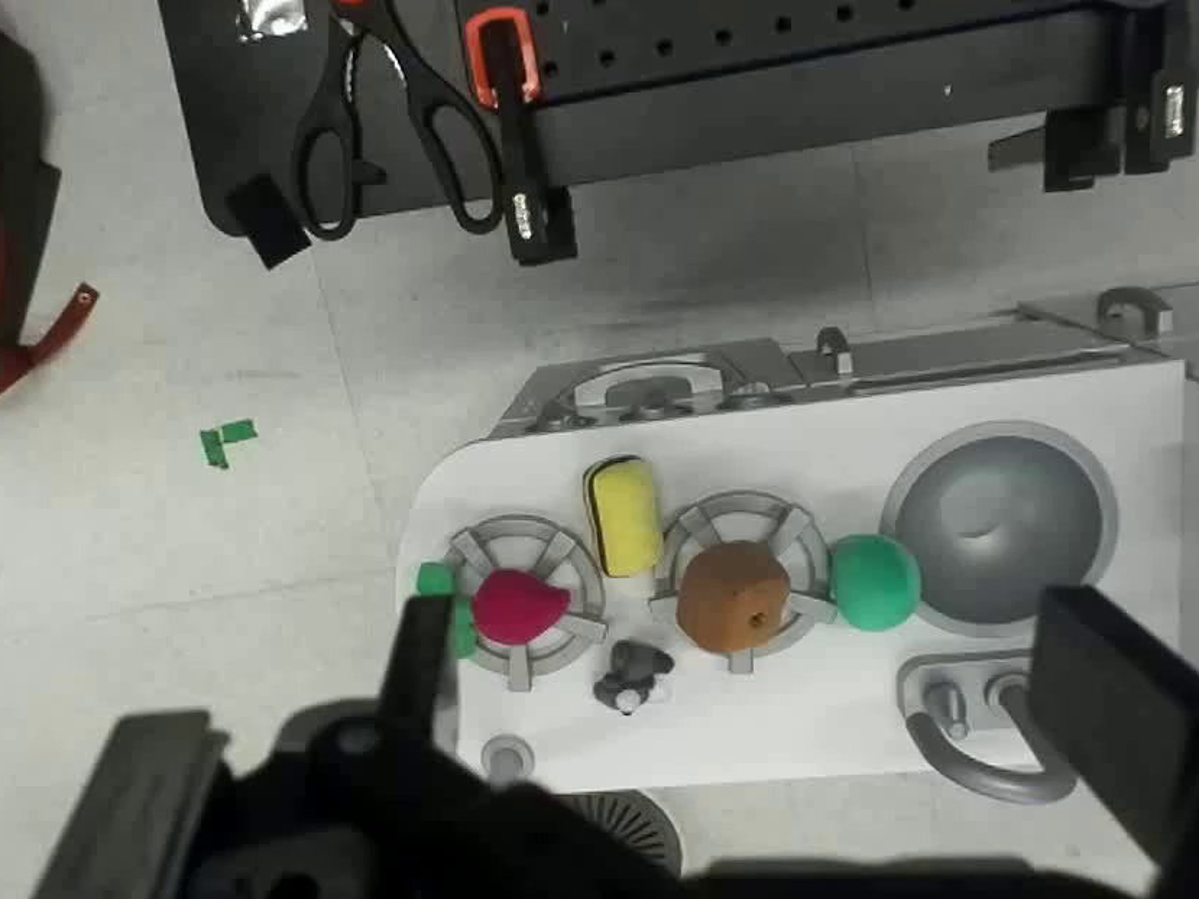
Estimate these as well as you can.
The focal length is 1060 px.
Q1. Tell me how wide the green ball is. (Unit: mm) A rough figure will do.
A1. Approximately 68 millimetres.

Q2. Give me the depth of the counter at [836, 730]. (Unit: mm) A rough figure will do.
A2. Approximately 850 millimetres.

